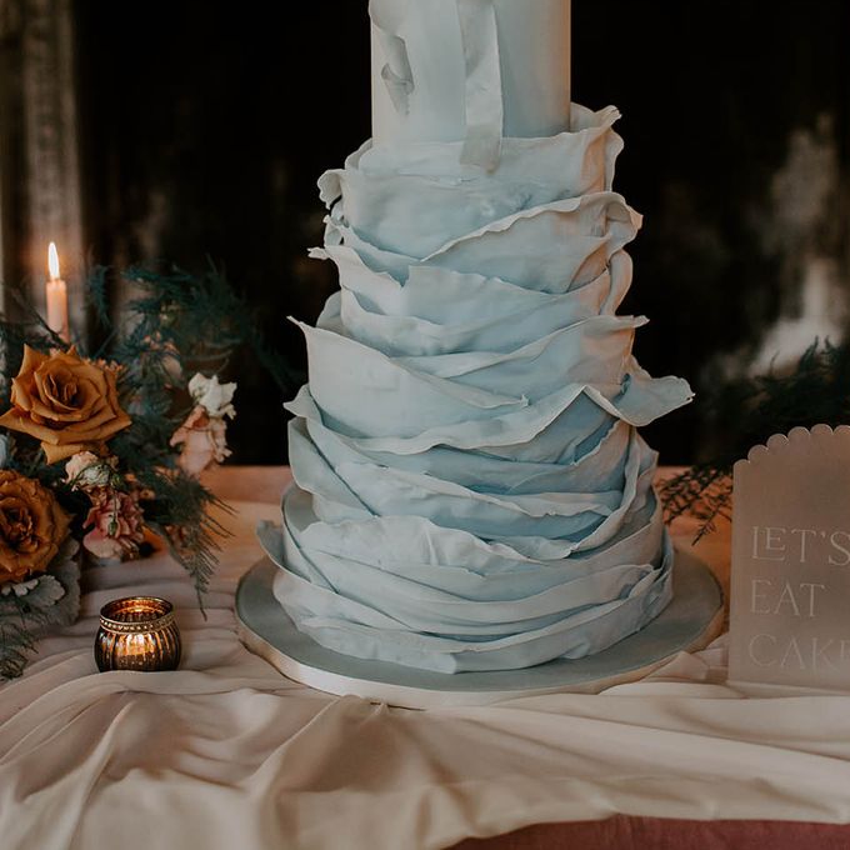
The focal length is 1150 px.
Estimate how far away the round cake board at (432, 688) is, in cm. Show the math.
Edge pixels: (241, 636), (720, 624)
Actual size ≈ 37.7 cm
Apparent size = √((720 - 241)² + (636 - 624)²) = 479 px
Depth = focal length × actual size / apparent size = 1150 × 37.7 / 479 = 90.5 cm
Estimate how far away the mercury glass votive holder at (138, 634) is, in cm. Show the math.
Edge pixels: (94, 639), (181, 639)
Actual size ≈ 6.8 cm
Apparent size = 181 - 94 = 87 px
Depth = focal length × actual size / apparent size = 1150 × 6.8 / 87 = 89.9 cm
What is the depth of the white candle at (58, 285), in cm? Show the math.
Edge pixels: (54, 242), (58, 336)
Actual size ≈ 10.4 cm
Apparent size = √((58 - 54)² + (336 - 242)²) = 94 px
Depth = focal length × actual size / apparent size = 1150 × 10.4 / 94 = 127.2 cm
